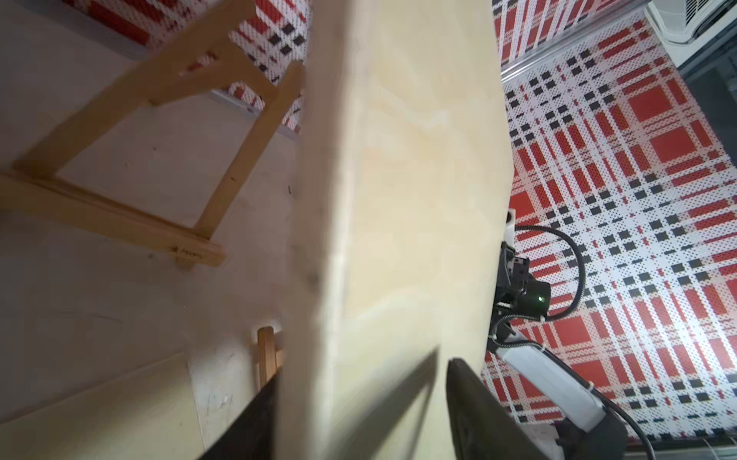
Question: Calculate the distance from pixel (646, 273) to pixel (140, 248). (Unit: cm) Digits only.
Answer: 104

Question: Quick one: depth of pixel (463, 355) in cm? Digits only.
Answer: 14

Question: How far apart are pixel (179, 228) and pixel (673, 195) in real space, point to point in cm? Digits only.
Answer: 104

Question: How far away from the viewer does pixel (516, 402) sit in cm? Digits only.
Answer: 78

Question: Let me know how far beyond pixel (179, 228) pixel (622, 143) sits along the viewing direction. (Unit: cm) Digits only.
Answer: 39

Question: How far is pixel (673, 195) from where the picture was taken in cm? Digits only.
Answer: 65

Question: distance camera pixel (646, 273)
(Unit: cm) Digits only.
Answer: 66

